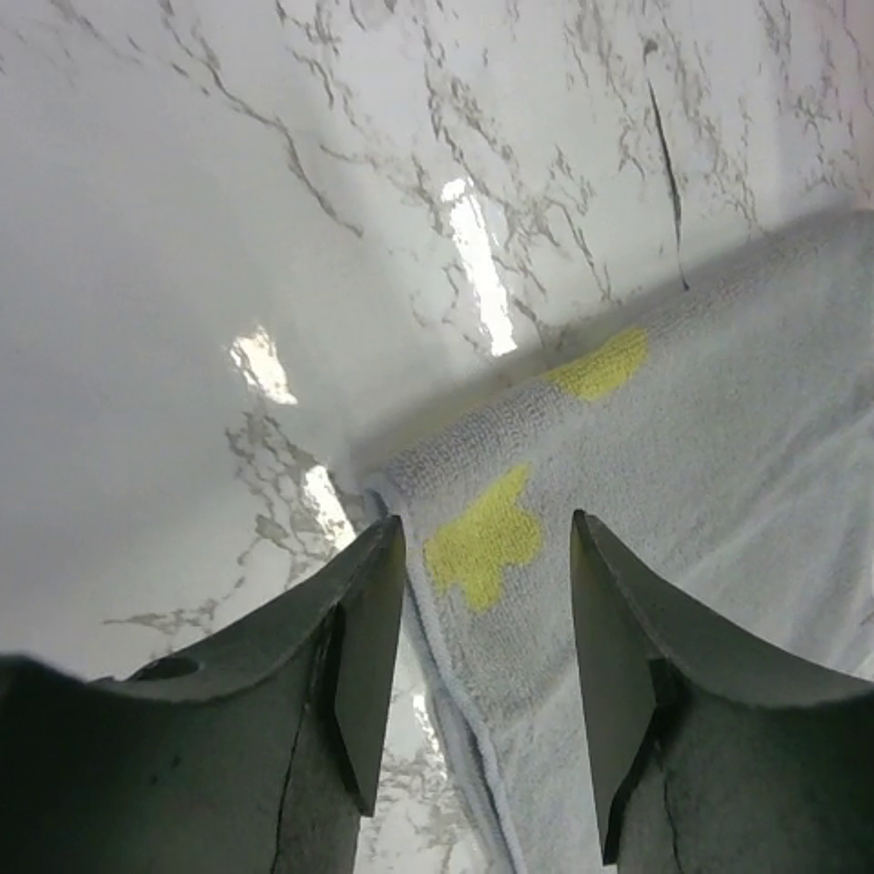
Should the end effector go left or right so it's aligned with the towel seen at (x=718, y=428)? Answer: From what I can see, right.
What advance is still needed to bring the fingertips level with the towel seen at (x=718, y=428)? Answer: Looks like 93mm.
